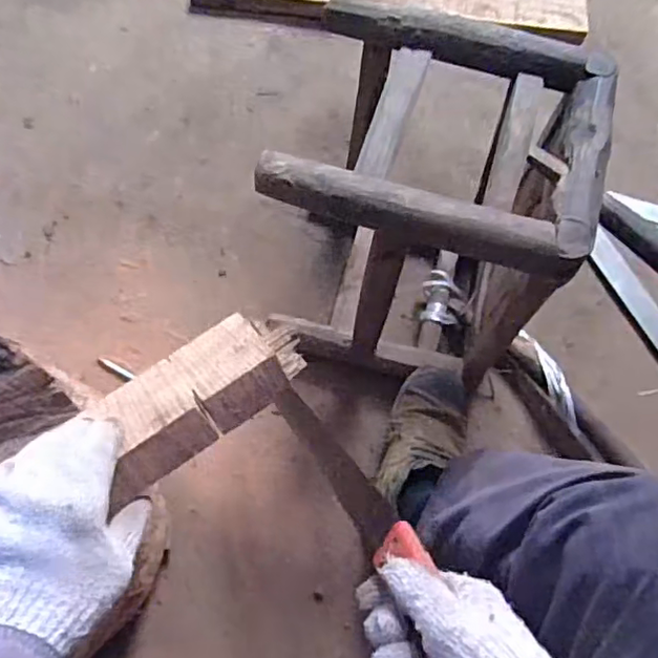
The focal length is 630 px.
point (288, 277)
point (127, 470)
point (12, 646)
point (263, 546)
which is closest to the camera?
point (12, 646)

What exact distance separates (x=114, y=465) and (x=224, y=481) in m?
0.41

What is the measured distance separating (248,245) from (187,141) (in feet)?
0.71

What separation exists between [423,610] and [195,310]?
0.63 metres

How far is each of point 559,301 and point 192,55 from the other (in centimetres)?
73.8

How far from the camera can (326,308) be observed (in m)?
0.92

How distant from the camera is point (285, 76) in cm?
109.1

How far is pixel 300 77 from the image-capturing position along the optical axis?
1093mm

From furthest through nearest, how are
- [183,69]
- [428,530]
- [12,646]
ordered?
[183,69] → [428,530] → [12,646]

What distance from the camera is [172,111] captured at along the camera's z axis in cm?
105.2

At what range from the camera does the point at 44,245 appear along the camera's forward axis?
93.4cm

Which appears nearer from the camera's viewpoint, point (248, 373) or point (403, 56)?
point (248, 373)

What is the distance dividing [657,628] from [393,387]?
1.728ft

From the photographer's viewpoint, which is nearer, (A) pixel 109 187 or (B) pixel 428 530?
(B) pixel 428 530

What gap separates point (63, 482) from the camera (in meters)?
0.41

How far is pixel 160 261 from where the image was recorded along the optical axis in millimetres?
944

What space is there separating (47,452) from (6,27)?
940 mm

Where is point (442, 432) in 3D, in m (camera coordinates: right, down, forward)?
(0.146, 0.135, 0.818)

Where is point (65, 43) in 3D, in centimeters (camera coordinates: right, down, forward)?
(-45.2, -48.9, 107.6)

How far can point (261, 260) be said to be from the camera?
960 mm

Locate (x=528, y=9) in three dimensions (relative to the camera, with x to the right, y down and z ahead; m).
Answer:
(0.340, -0.546, 1.103)

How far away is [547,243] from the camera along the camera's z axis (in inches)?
21.98

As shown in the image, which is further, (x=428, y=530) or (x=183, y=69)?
(x=183, y=69)
